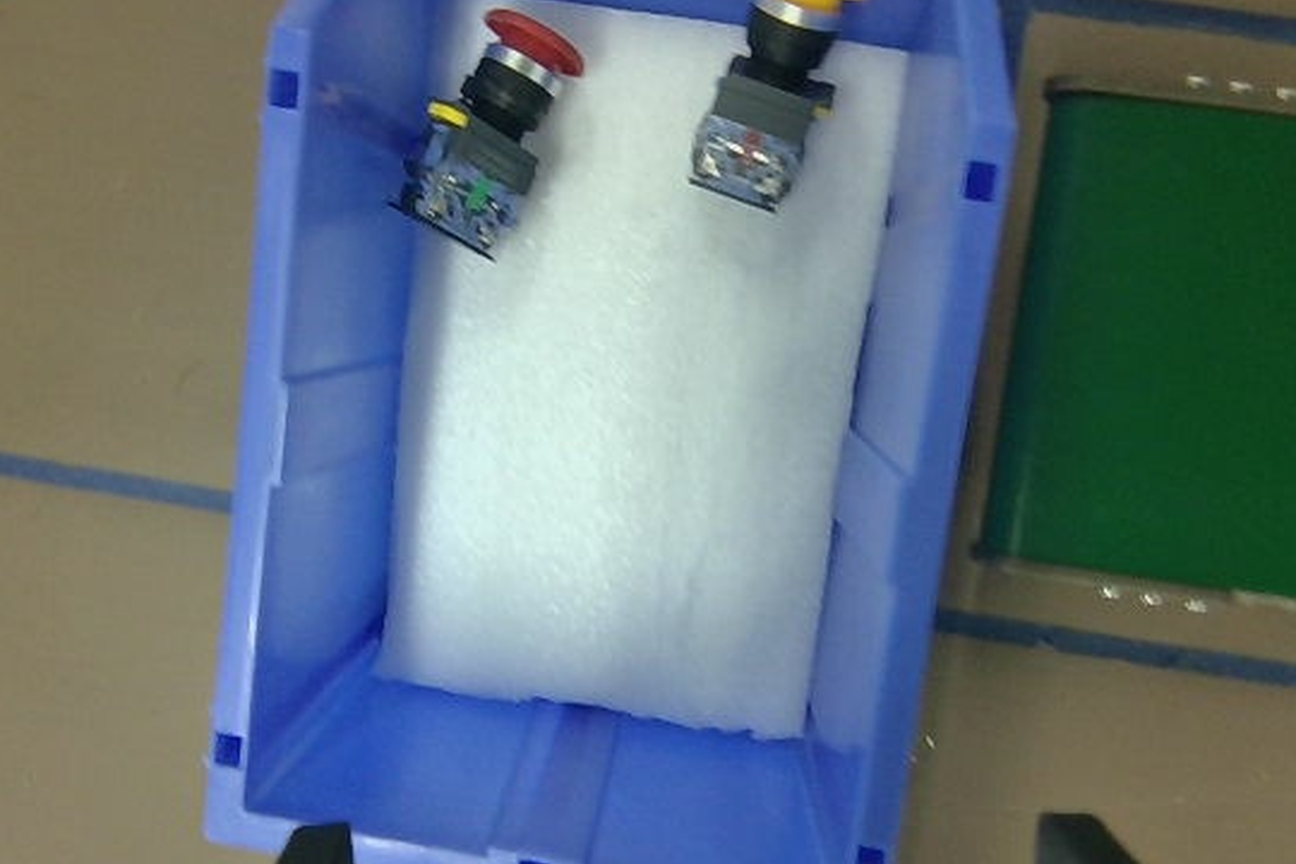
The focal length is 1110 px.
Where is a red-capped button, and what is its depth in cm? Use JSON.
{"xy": [526, 34], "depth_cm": 37.4}
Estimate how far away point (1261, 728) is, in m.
0.434
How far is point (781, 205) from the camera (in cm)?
40.0
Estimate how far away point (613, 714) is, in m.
0.434
